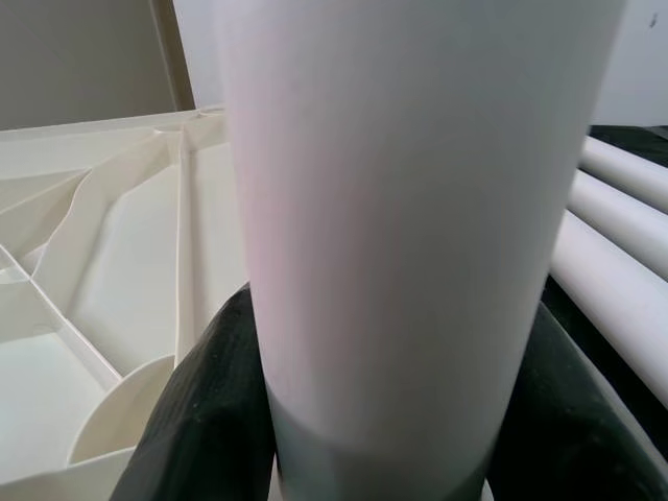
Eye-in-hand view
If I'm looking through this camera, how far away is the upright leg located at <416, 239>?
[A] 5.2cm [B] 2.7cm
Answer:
[A]
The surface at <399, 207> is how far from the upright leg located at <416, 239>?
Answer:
0.5cm.
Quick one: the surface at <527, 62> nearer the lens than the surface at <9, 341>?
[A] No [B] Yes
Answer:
[B]
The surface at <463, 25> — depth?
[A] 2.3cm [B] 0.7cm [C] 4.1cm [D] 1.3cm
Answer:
[C]
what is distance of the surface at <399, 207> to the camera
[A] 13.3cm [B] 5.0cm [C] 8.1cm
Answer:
[B]
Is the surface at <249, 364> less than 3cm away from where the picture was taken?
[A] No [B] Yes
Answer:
[A]
